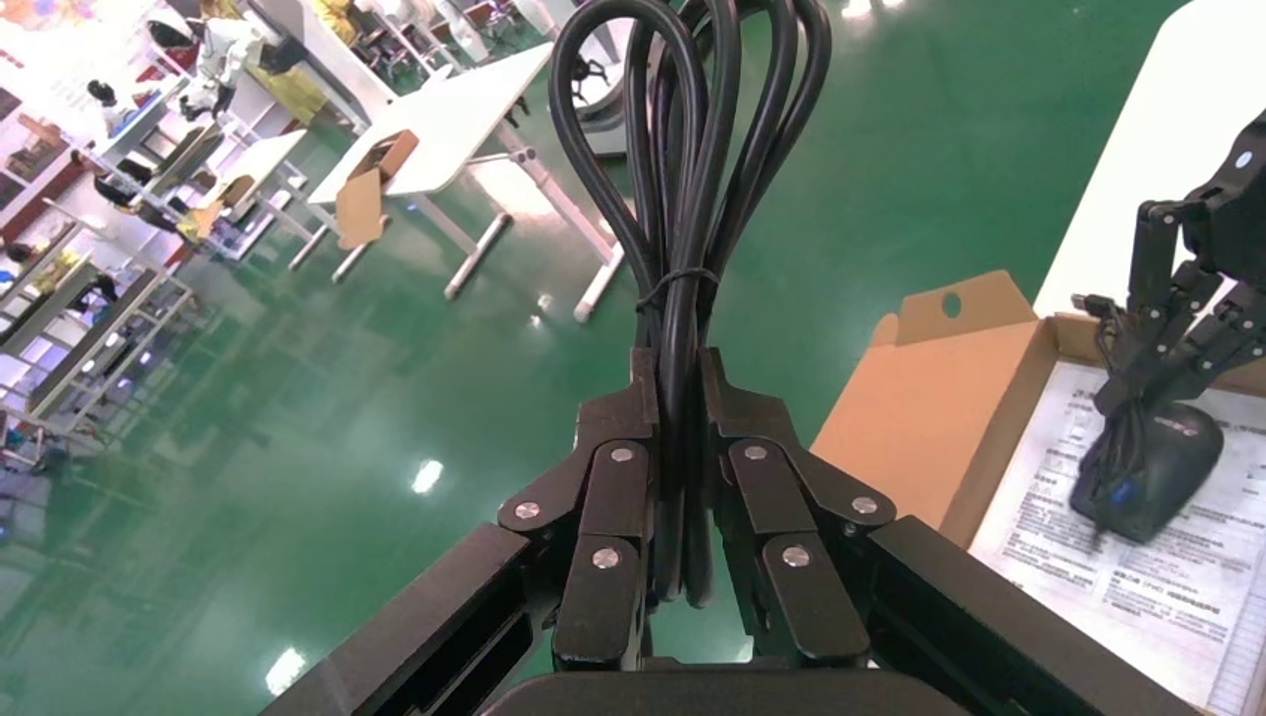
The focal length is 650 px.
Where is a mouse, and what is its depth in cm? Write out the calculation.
Position in the image: (1148, 495)
Opposite edges: (1097, 524), (1207, 414)
Size in pixels = √((1207 - 1097)² + (524 - 414)²) = 156 px
True size ≈ 10.4 cm
Distance from the camera = focal length × true size / size in pixels = 650 × 10.4 / 156 = 43.3 cm
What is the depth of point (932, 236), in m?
1.565
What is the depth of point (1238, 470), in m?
0.460
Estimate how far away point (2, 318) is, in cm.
416.7
